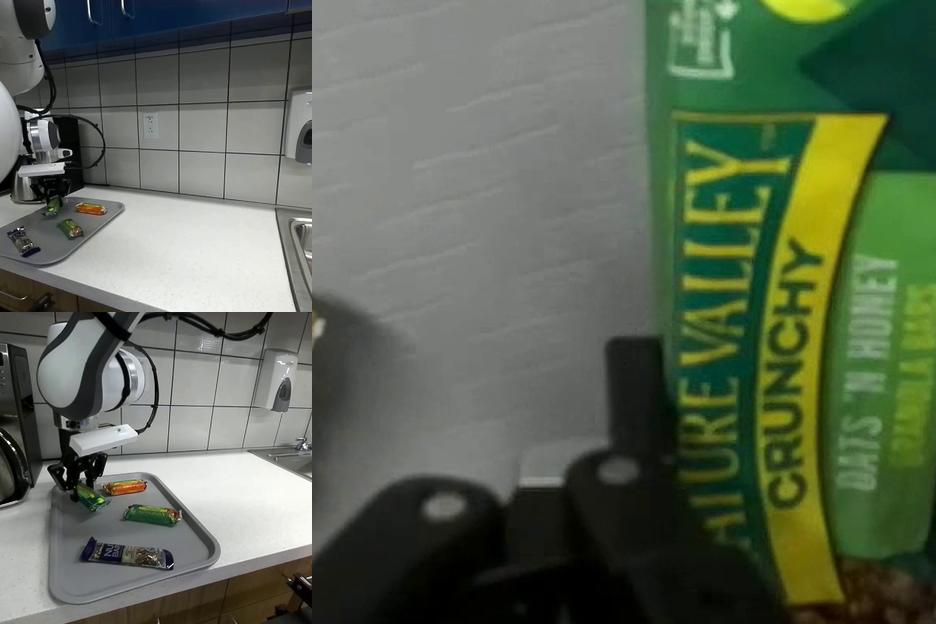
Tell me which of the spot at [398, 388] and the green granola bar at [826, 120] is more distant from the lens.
The spot at [398, 388]
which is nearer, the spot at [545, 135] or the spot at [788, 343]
The spot at [788, 343]
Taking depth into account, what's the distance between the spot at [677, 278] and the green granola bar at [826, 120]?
2.4 centimetres
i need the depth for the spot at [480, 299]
19.7 centimetres
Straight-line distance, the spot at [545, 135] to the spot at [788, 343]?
6.7 centimetres
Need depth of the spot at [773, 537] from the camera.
14.4 centimetres
